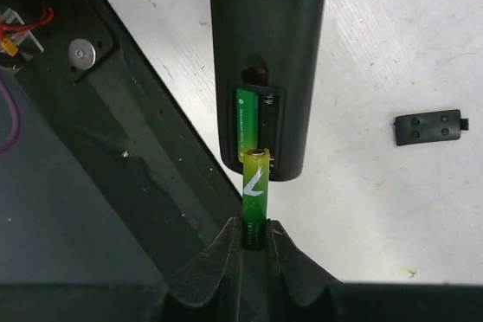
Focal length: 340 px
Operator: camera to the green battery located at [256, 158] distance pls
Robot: 5.1 inches
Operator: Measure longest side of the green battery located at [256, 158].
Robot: 1.7 inches
